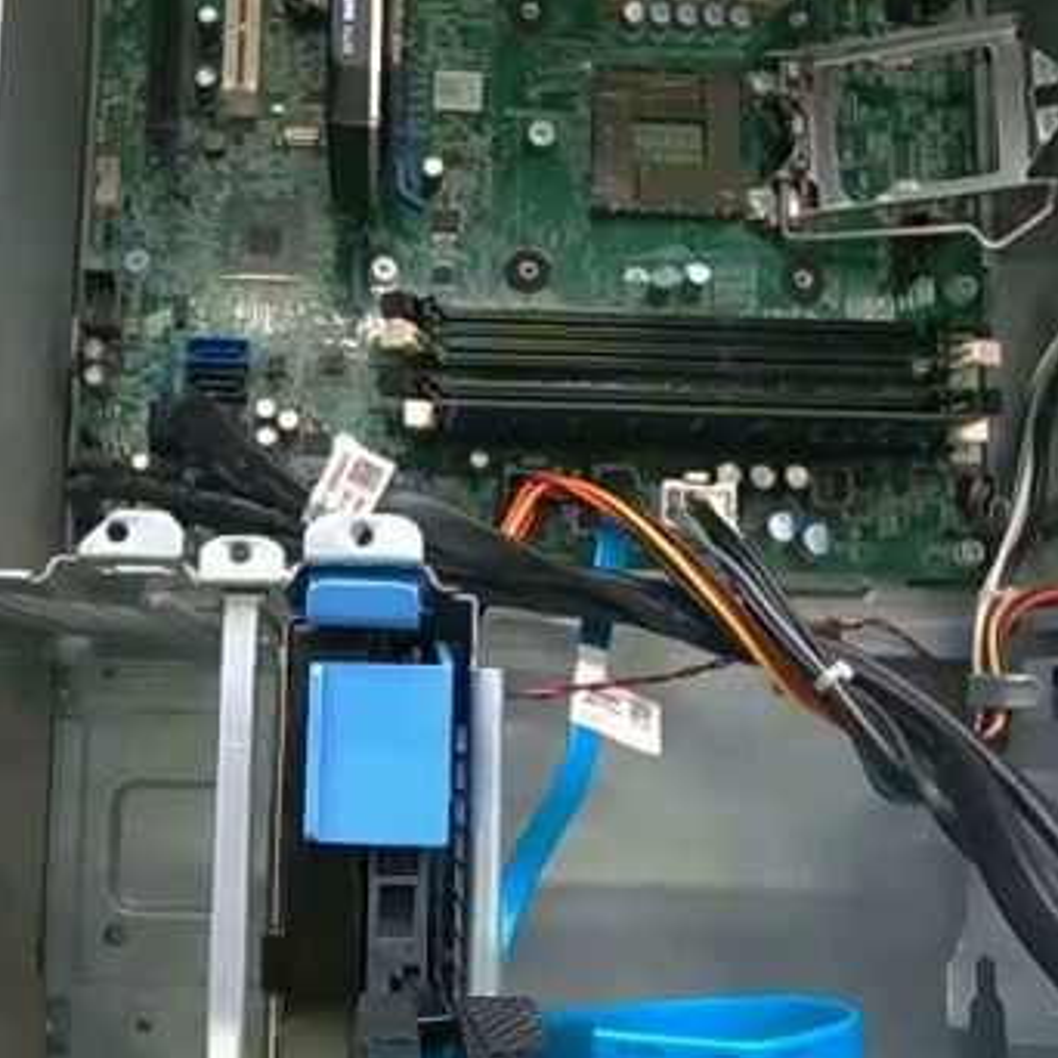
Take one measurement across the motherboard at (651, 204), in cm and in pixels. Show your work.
True span ≈ 23.1 cm
Endpoints: (88, 204), (960, 204)
Apparent span = 960 - 88 = 872 px
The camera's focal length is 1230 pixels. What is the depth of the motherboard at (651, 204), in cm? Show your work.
Depth = focal length × true span / apparent span = 1230 × 23.1 / 872 = 32.6 cm
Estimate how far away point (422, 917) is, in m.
0.180
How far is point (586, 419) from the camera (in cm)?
30.0
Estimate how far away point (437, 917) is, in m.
0.181
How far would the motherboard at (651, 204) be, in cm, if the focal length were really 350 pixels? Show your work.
Depth = focal length × true span / apparent span = 350 × 23.1 / 872 = 9.3 cm
